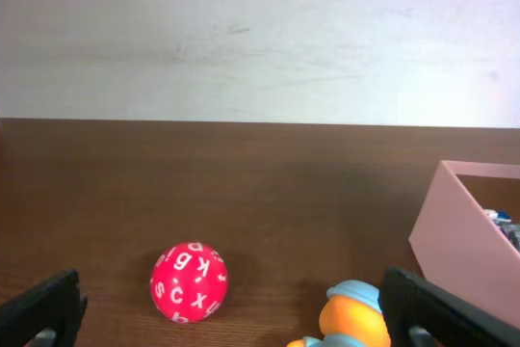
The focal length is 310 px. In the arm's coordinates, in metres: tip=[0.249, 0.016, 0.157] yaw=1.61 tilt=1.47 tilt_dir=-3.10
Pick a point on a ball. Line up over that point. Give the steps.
Ball: pixel (190, 273)
Going straight down, the gripper lands: below the picture
Offset right in the picture ≈ -0.034 m
Offset up in the picture ≈ 0.100 m
Picture right, in the arm's axes = (cos(yaw), sin(yaw)) = (cos(1.61), sin(1.61)) = (-0.039, 0.999)
Picture up, in the arm's axes = (-sin(yaw), cos(yaw)) = (-0.999, -0.039)
Move = offset right × picture right + offset up × picture up = -0.034 × (-0.039, 0.999) + 0.100 × (-0.999, -0.039) = (-0.099, -0.038) m
Goal = tip + move = (0.249, 0.016) + (-0.099, -0.038) = (0.150, -0.022) m
Length of the move = √((-0.099)² + (-0.038)²) = 0.106 m
Lined up before the move (within 0.02 m)? 0.106 ≥ 0.02, so no
